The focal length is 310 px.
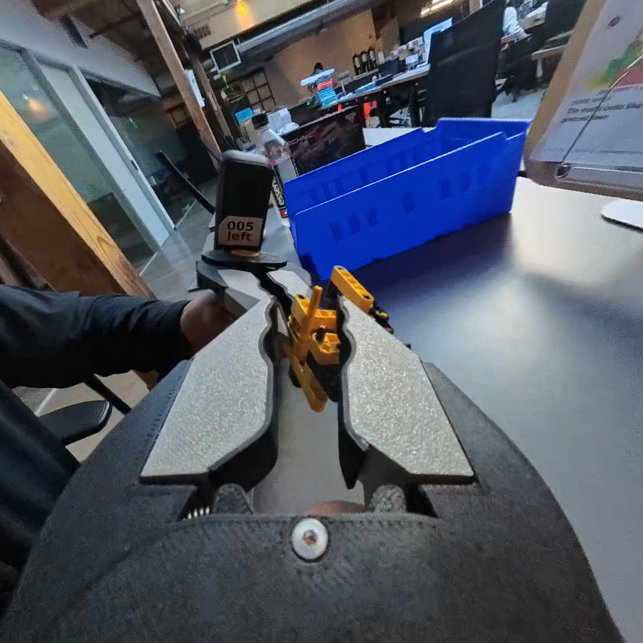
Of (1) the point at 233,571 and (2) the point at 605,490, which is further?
(2) the point at 605,490

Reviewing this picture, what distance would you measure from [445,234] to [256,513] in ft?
1.285

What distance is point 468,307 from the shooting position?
29.9 centimetres

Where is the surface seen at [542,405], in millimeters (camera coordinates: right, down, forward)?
(142, 55, 204)

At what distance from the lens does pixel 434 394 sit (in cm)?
8.4

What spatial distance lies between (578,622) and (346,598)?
3.4cm

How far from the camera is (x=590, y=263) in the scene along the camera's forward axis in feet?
0.967

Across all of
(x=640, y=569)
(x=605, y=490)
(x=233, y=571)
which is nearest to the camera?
(x=233, y=571)

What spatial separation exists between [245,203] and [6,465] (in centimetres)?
32.4

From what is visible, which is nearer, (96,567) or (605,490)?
(96,567)

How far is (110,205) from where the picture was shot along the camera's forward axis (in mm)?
3971

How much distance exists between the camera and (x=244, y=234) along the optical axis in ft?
0.948

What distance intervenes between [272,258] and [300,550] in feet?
0.829

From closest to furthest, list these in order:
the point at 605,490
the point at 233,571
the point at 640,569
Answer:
the point at 233,571, the point at 640,569, the point at 605,490

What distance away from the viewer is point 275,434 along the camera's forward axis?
7.7cm

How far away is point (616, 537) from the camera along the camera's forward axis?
0.476 ft

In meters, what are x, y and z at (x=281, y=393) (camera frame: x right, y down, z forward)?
(-0.038, 0.067, 0.282)

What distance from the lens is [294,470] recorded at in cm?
21.8

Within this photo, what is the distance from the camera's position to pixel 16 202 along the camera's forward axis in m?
0.783

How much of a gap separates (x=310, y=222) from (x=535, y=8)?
236.38 inches

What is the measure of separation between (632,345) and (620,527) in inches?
5.09

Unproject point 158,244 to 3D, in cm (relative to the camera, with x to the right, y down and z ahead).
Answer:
(-243.1, -113.4, 444.3)
